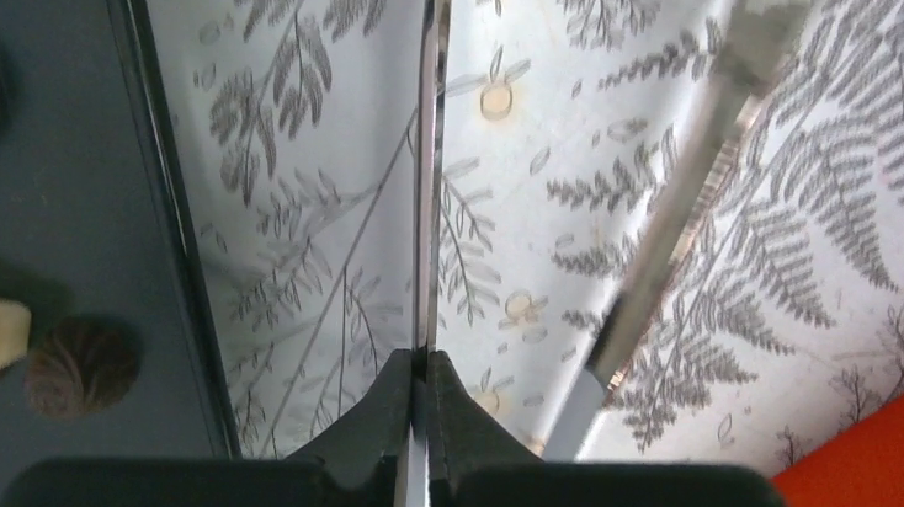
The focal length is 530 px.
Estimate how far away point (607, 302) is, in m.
0.152
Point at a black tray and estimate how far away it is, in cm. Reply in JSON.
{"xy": [43, 183], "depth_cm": 14.5}
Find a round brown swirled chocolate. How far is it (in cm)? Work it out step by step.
Position in the image: (83, 366)
Opposite edges: (46, 339), (110, 404)
Apparent span = √((110 - 46)² + (404 - 339)²) = 91 px
Physical span ≈ 2.6 cm
Distance = focal length · physical span / apparent span = 530 · 2.6 / 91 = 15.1 cm
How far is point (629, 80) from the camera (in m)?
0.131
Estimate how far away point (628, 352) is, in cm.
15.7
